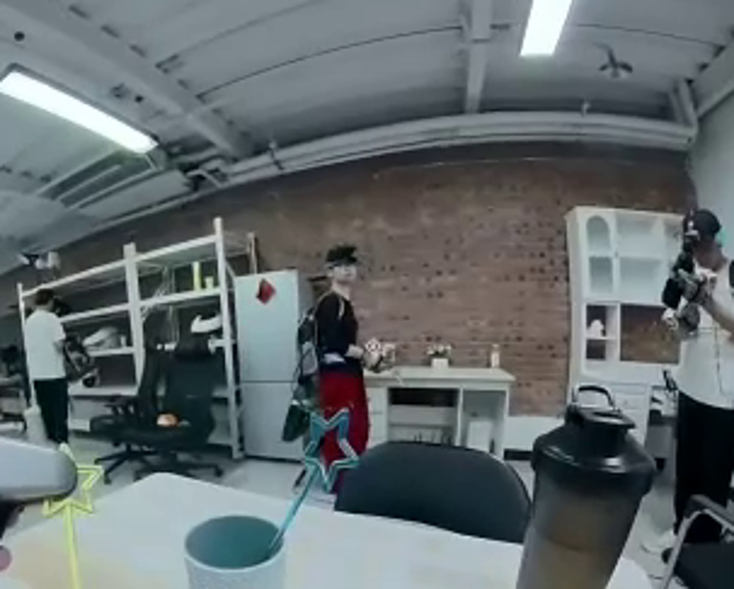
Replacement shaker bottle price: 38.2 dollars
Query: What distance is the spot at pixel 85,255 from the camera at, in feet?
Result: around 12.3 ft
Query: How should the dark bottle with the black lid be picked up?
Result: Grip it around the body, keeping it upright.
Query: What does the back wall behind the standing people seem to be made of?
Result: It seems to be made of reddish-brown brick.
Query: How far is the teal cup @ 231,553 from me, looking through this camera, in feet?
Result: around 0.8 ft
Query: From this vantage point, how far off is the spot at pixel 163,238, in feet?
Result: around 11.7 ft
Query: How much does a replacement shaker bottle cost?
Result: 38.2 dollars
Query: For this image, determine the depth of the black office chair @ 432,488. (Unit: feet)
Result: around 2.6 ft
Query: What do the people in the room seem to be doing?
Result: They are standing around the room holding or wearing equipment, perhaps testing or recording with it.
